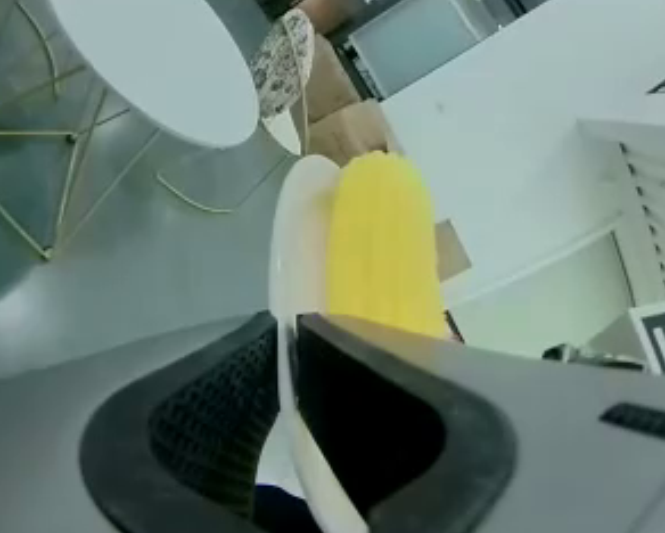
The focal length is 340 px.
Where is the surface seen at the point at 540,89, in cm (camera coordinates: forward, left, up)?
(293.0, -215.5, 159.3)

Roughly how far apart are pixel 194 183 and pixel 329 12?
3.149 m

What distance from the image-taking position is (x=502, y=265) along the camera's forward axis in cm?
382.6

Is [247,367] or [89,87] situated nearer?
[247,367]

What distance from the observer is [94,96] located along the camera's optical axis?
0.941m

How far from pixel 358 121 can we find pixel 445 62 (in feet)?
4.392

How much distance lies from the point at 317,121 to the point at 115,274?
2.061 metres

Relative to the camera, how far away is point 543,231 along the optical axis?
11.752ft

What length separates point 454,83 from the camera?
3.083m

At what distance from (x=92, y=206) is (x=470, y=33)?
389.9 centimetres

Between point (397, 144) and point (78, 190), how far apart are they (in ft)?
9.067

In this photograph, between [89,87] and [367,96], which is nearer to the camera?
[89,87]

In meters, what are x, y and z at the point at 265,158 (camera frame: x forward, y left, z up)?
(1.911, 0.388, 0.619)

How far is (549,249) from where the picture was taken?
365.6cm

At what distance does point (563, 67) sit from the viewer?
9.124ft

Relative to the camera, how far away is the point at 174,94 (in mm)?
416

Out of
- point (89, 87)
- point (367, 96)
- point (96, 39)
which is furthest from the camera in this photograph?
point (367, 96)

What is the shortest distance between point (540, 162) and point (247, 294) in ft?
10.786

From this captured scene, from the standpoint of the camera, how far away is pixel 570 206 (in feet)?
11.205

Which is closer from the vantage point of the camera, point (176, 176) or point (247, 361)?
point (247, 361)

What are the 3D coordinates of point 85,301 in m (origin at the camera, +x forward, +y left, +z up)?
(0.824, 0.653, -0.135)

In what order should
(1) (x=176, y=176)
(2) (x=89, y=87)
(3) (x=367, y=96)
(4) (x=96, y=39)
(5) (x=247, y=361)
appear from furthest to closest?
1. (3) (x=367, y=96)
2. (1) (x=176, y=176)
3. (2) (x=89, y=87)
4. (4) (x=96, y=39)
5. (5) (x=247, y=361)

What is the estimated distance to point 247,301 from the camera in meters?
1.445
